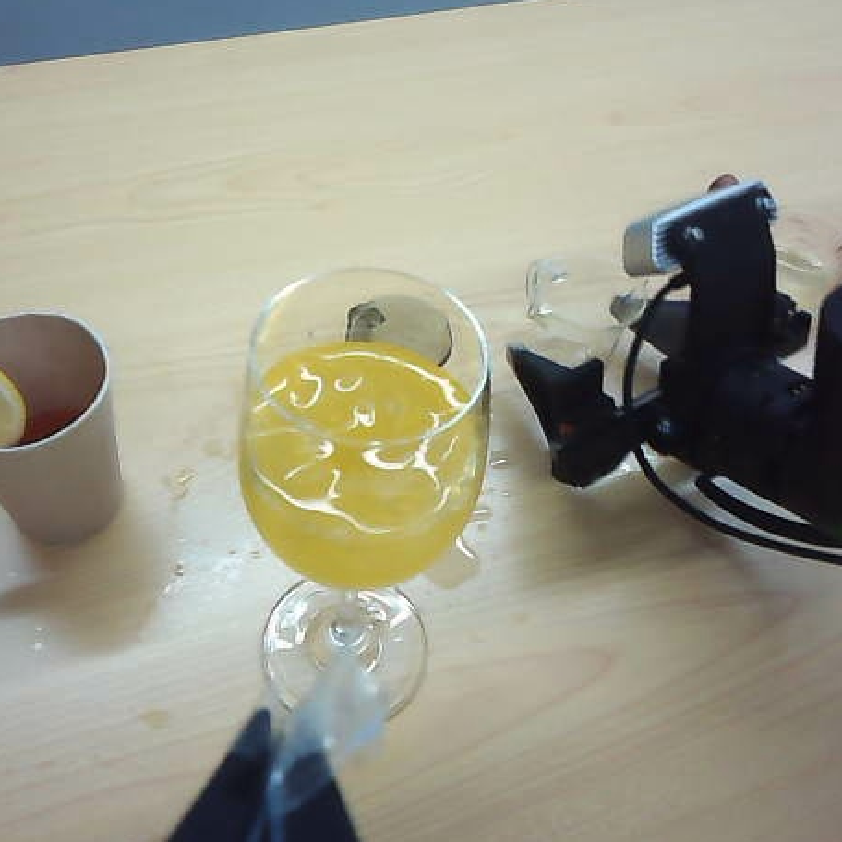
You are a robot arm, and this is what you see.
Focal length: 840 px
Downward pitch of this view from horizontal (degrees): 52°
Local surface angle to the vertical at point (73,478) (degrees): 7°
